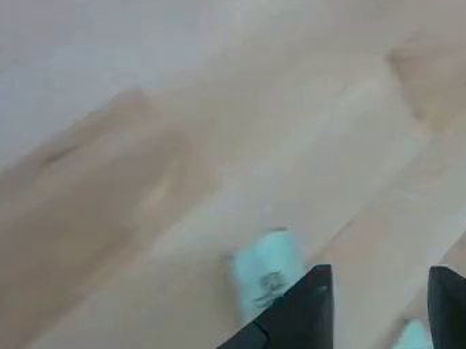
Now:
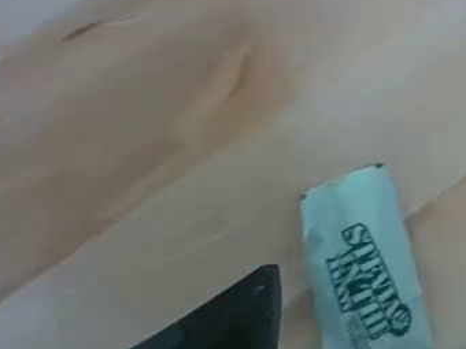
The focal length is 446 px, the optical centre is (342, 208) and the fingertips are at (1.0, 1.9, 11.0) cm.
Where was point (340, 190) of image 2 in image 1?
[258, 249]
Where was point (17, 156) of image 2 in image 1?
[4, 253]
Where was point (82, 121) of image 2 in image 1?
[58, 220]
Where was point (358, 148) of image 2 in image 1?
[266, 219]
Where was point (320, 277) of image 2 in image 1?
[251, 314]
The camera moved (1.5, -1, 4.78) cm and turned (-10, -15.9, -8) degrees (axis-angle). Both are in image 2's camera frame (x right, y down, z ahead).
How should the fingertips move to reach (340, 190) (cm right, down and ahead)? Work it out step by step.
Match in image 1: (258, 249)
Lens distortion: small
Without the rotation = (258, 249) rotated by (10, 15.9, 8) degrees = (383, 167)
Shift in x = 383 - 340 = 43 px
Pixels from centre = 383 - 342 = 41 px
Depth = (focal length × move right - pixels from centre × move ahead) / shift = (446 × 1.5 - 41 × 4.78) / 43 = (669 - 195.98) / 43 = 473.02 / 43 = 11.0 cm
Right of the camera = (x - centre x) × depth / focal length = (340 - 342) × 11.0 / 446 = 0.0 cm
Down from the camera = (y - centre y) × depth / focal length = (190 - 208) × 11.0 / 446 = -0.4 cm
From the fingertips = (right, down, depth) - fingertips = (0.0, -0.4, 11.0) - (1.0, 1.9, 11.0) = (-1.0, -2.3, 0.0) cm
Between the fingers? no
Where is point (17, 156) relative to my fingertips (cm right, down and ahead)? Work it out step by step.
Match in image 1: (4, 253)
Lens distortion: small
Without the rotation = (4, 253) rotated by (10, 15.9, 8) degrees = (170, 141)
Shift in x = 170 - 17 = 153 px
Pixels from centre = 170 - 342 = -172 px
Depth = (focal length × move right - pixels from centre × move ahead) / shift = (446 × 1.5 - (-172) × 4.78) / 153 = (669 - (-822.16)) / 153 = 1491.16 / 153 = 9.7 cm
Right of the camera = (x - centre x) × depth / focal length = (17 - 342) × 9.7 / 446 = -7.1 cm
Down from the camera = (y - centre y) × depth / focal length = (156 - 208) × 9.7 / 446 = -1.1 cm
From the fingertips = (right, down, depth) - fingertips = (-7.1, -1.1, 9.7) - (1.0, 1.9, 11.0) = (-8.1, -3.0, -1.3) cm
Between the fingers? no
